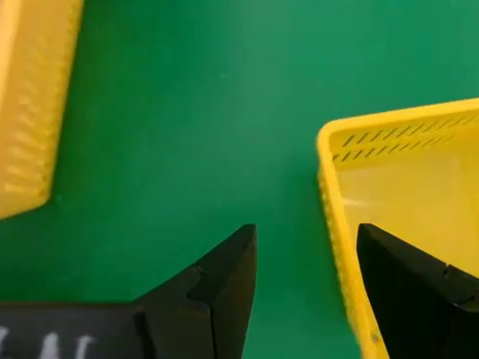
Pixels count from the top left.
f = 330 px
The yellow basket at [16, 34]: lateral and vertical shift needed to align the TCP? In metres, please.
Left 0.100 m, then up 0.064 m
